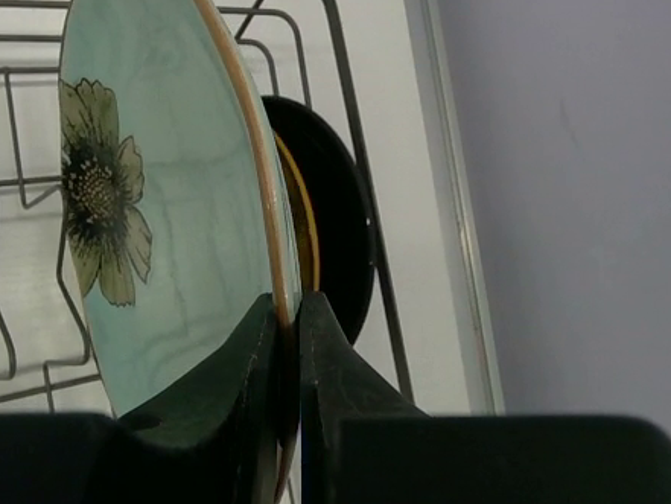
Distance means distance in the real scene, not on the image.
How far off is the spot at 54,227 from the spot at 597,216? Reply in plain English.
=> They're about 13.9 inches apart.
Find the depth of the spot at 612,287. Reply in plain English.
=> The depth is 16.5 inches.
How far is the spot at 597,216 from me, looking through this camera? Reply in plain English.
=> 16.6 inches.
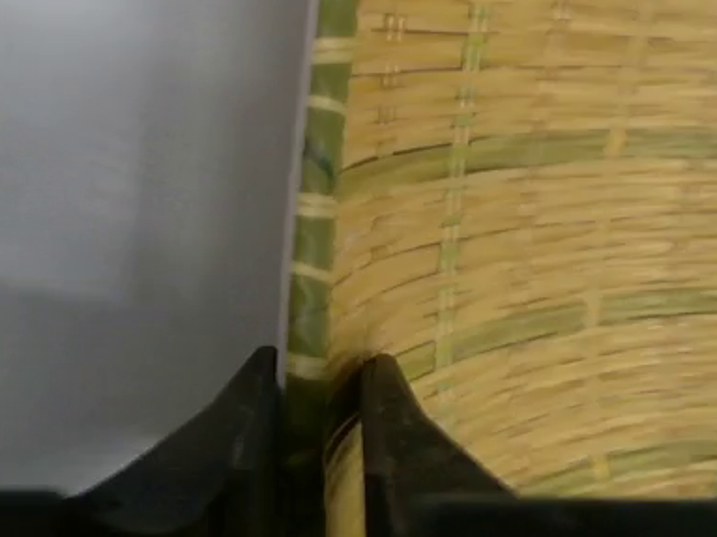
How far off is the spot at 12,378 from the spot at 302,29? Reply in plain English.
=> They're about 3.4 inches apart.
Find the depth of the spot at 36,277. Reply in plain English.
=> The depth is 5.0 inches.
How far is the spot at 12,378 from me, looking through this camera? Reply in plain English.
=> 5.0 inches.
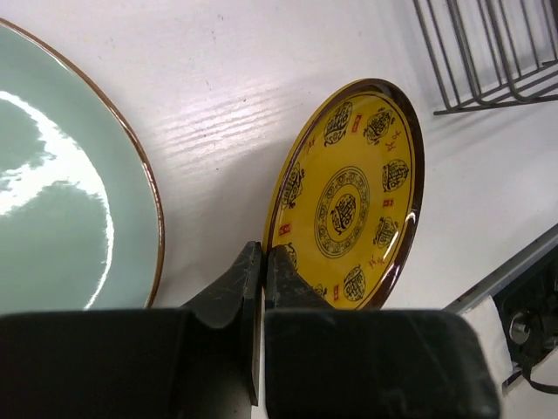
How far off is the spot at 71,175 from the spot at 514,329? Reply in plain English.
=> They're about 15.1 inches apart.
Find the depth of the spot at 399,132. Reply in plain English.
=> The depth is 8.2 inches.
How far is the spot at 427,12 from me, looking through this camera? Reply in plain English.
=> 11.0 inches.
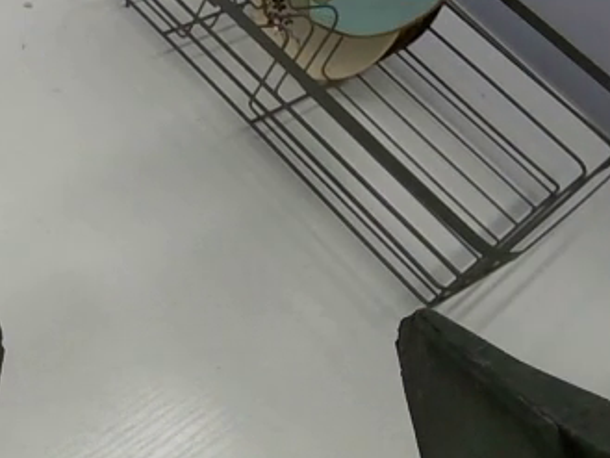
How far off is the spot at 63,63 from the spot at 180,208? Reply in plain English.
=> They're about 6.2 inches apart.
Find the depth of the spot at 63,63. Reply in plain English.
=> The depth is 21.8 inches.
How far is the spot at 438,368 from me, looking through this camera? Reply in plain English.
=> 5.1 inches.
